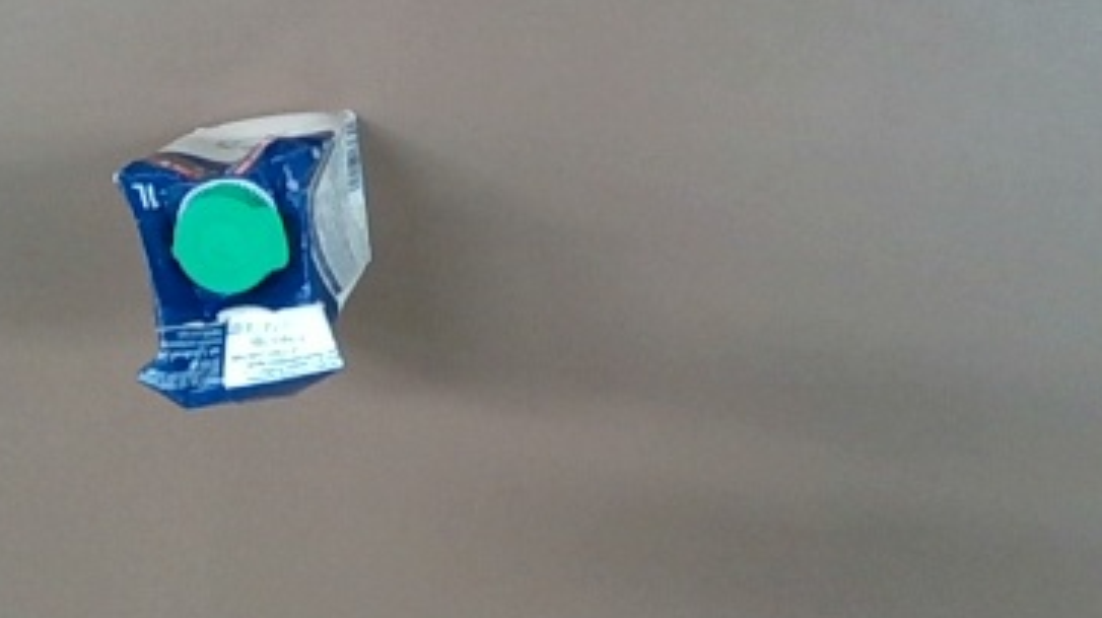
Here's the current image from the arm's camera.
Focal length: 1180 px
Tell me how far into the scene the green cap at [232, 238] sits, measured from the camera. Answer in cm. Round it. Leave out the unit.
35
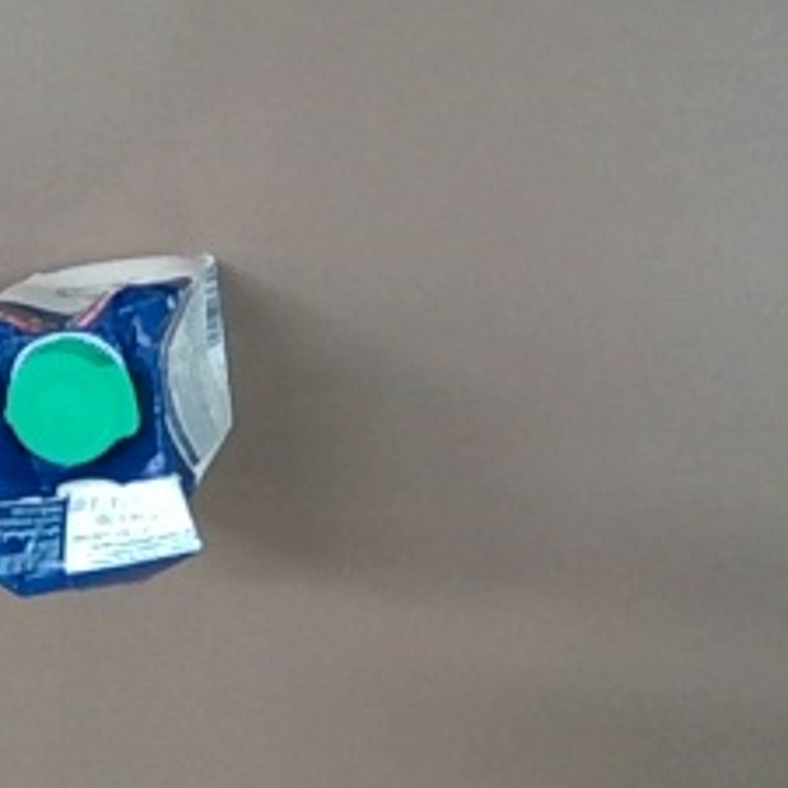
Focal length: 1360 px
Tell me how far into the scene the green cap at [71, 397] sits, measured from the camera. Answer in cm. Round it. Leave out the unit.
35
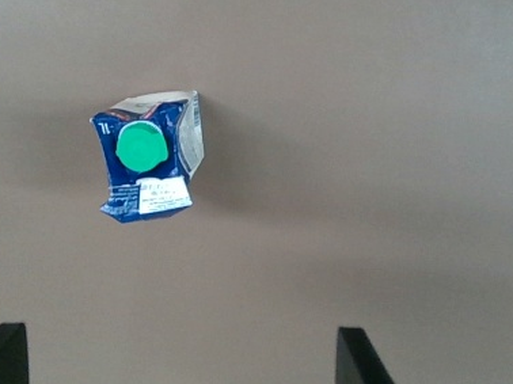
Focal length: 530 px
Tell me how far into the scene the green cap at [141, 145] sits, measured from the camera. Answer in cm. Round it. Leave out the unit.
35
